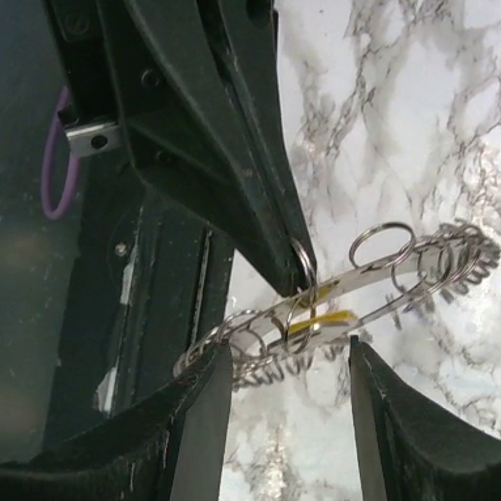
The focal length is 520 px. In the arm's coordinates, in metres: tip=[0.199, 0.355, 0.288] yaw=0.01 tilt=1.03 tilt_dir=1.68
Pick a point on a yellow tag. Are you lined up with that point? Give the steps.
Yellow tag: at (300, 325)
Where the gripper would land if it went straight down: (296, 353)
Error right in the image ~ 0.001 m
Error up in the image ~ 0.009 m
Image right, in the arm's axes = (cos(yaw), sin(yaw)) = (cos(0.01), sin(0.01)) = (1.000, 0.010)
Image up, in the arm's axes = (-sin(yaw), cos(yaw)) = (-0.010, 1.000)
Move = error right * image right + error up * image up = 0.001 * (1.000, 0.010) + 0.009 * (-0.010, 1.000) = (0.001, 0.009) m
Goal = tip + move = (0.199, 0.355) + (0.001, 0.009) = (0.200, 0.364) m
Length of the move = sqrt(0.001**2 + 0.009**2) = 0.009 m
Lined up (within 0.02 m)? 0.009 < 0.02, so yes
